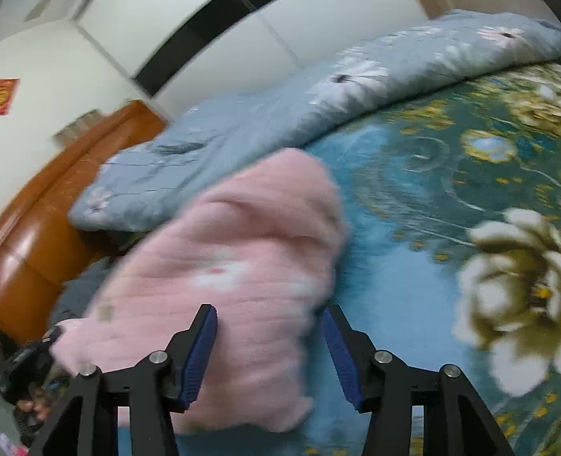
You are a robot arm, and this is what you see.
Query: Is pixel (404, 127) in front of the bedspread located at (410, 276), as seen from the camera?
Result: No.
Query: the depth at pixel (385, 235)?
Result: 24 centimetres.
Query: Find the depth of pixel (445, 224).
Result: 20 centimetres.
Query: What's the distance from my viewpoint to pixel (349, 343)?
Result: 8 centimetres.
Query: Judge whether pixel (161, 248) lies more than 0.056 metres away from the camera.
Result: Yes.
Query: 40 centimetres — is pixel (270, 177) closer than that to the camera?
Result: Yes.
